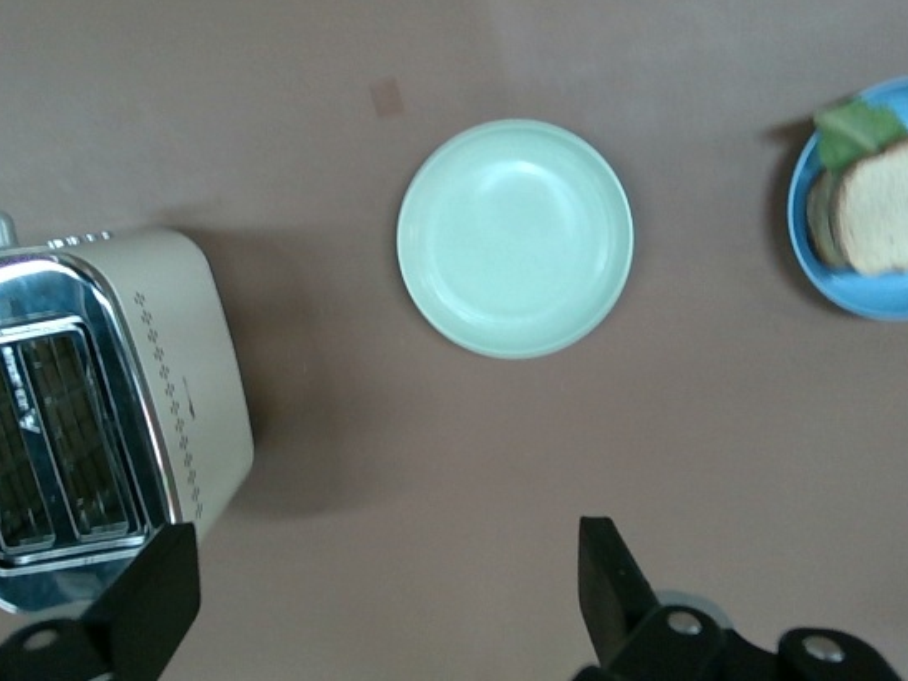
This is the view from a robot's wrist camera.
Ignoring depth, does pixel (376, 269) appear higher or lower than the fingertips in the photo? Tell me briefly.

Pixel (376, 269) is higher in the photo.

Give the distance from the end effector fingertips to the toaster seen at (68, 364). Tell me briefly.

It's 34.2 centimetres.

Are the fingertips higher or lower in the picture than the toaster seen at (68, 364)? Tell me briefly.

The fingertips are lower in the picture.

